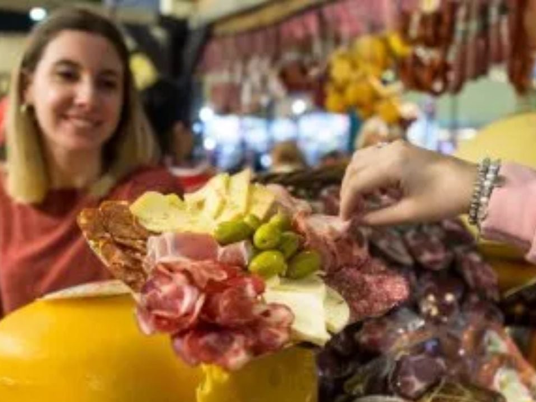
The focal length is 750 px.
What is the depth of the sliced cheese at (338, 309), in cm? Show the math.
Endpoints: (328, 286), (333, 334)
Real span ≈ 3.8 cm
Span in pixels = √((333 − 328)² + (334 − 286)²) = 48 px
Depth = focal length × real span / span in pixels = 750 × 3.8 / 48 = 59.4 cm
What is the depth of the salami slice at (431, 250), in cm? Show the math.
Endpoints: (409, 229), (445, 268)
Real span ≈ 7.1 cm
Span in pixels = √((445 − 409)² + (268 − 229)²) = 53 px
Depth = focal length × real span / span in pixels = 750 × 7.1 / 53 = 100.5 cm
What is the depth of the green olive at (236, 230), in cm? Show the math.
Endpoints: (214, 236), (251, 226)
Real span ≈ 3.2 cm
Span in pixels = √((251 − 214)² + (236 − 226)²) = 38 px
Depth = focal length × real span / span in pixels = 750 × 3.2 / 38 = 63.2 cm
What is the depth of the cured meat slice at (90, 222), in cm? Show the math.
Endpoints: (92, 207), (93, 239)
Real span ≈ 2.8 cm
Span in pixels = √((93 − 92)² + (239 − 207)²) = 32 px
Depth = focal length × real span / span in pixels = 750 × 2.8 / 32 = 65.6 cm
